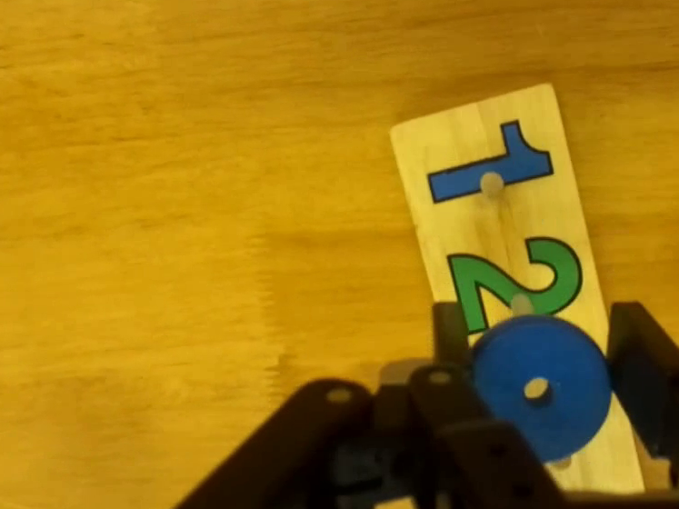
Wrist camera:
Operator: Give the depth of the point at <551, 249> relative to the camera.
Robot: About 0.223 m.
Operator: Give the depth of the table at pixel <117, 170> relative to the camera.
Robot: About 0.252 m.
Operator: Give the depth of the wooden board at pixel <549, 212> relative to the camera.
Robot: About 0.221 m.
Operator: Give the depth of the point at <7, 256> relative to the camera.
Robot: About 0.266 m.
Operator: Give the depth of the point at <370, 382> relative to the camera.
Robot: About 0.246 m.
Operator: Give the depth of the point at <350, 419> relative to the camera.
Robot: About 0.111 m.
